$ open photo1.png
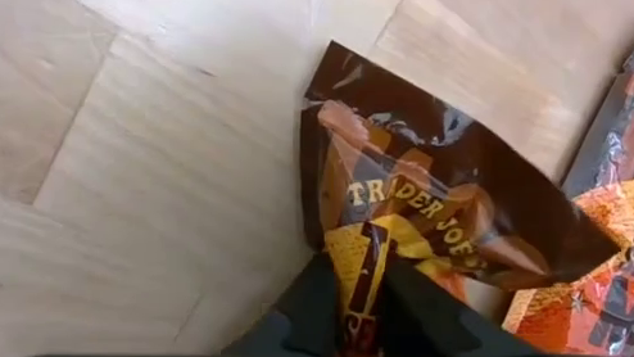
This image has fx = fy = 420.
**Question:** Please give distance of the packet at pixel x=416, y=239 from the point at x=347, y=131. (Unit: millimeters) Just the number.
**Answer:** 30

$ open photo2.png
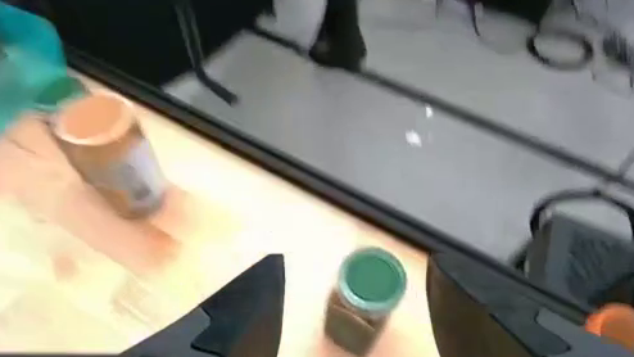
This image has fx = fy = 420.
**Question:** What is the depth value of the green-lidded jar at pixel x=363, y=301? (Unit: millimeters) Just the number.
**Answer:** 255

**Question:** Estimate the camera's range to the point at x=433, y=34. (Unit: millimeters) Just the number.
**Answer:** 2030

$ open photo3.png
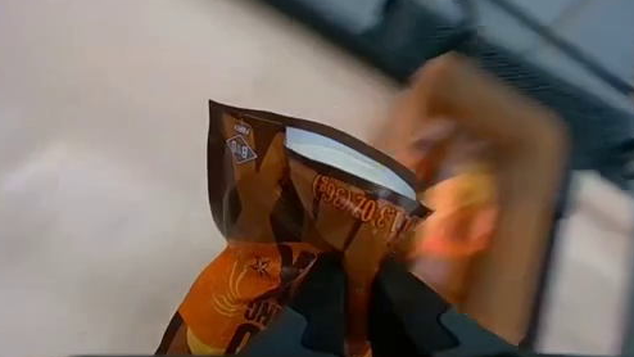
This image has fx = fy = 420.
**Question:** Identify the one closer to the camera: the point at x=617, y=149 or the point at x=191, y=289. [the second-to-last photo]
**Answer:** point at x=191, y=289

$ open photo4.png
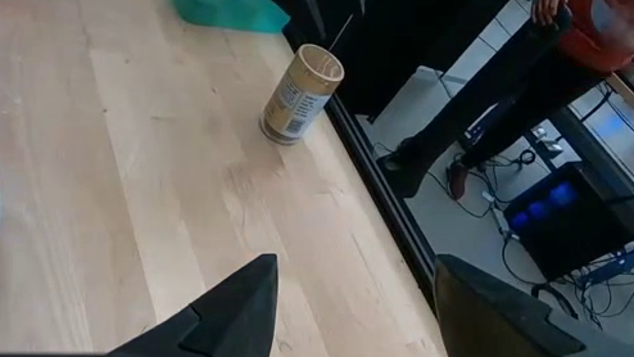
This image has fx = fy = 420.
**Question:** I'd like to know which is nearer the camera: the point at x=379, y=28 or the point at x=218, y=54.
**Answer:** point at x=218, y=54

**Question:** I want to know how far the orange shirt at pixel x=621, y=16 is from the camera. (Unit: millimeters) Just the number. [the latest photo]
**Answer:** 1430

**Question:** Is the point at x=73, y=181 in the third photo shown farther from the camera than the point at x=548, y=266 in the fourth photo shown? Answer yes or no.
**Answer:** No.

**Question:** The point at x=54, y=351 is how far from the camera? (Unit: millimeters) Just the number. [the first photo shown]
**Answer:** 110

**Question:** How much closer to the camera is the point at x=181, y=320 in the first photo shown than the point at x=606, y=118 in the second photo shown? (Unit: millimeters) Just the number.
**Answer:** 1605

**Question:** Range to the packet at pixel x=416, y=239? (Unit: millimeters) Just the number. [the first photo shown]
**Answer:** 98

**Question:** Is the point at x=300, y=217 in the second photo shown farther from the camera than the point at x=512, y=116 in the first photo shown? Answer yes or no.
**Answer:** Yes.

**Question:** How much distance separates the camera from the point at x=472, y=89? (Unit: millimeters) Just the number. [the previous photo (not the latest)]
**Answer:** 322

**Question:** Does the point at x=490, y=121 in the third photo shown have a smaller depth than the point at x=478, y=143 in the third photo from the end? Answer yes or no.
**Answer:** Yes.

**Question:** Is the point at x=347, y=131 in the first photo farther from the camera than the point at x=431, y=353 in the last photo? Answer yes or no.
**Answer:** No.

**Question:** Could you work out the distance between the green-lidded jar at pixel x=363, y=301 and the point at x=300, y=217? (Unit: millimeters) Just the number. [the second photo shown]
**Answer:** 166

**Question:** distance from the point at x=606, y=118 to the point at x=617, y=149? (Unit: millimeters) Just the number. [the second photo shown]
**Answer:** 169

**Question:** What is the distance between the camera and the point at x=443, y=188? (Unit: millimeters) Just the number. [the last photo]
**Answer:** 2260

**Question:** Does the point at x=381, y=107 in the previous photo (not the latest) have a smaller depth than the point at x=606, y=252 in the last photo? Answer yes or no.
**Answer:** Yes.

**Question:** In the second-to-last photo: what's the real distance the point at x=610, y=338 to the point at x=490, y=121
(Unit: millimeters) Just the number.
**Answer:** 247

